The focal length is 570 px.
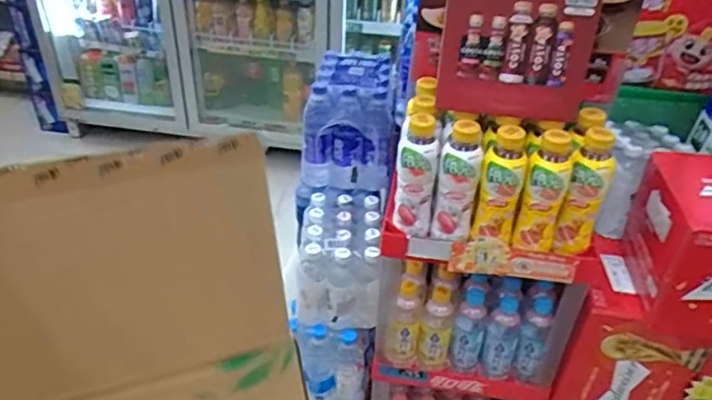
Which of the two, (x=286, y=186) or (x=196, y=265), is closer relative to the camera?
(x=196, y=265)

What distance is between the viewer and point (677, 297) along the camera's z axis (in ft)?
2.866

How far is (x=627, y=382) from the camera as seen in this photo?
1.019 meters

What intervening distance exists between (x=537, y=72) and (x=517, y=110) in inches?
2.59

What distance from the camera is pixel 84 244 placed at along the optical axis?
503 millimetres

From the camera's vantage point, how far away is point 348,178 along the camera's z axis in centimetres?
123.7

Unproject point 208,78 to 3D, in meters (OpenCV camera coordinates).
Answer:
(-0.653, -0.539, 2.546)

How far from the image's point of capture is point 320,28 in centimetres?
234.5

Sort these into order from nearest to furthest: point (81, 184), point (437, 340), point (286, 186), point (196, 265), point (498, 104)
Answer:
point (81, 184)
point (196, 265)
point (498, 104)
point (437, 340)
point (286, 186)

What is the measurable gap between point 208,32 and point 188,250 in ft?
6.971

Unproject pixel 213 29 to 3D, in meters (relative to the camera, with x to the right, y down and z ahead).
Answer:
(-0.597, -0.718, 2.408)

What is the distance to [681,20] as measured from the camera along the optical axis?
1.165 meters

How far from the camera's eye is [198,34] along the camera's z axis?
8.259ft

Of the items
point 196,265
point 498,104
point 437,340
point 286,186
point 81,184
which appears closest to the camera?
point 81,184

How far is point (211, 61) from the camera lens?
8.098 ft

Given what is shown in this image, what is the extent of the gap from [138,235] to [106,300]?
6.6cm

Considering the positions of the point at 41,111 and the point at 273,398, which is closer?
the point at 273,398

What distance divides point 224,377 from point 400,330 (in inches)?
22.18

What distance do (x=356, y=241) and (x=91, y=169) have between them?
66.2cm

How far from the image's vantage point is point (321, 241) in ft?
3.638

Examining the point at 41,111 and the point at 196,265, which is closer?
the point at 196,265

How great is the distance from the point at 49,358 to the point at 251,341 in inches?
7.06

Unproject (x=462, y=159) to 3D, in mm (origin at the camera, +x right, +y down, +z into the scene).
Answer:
(159, -61, 855)
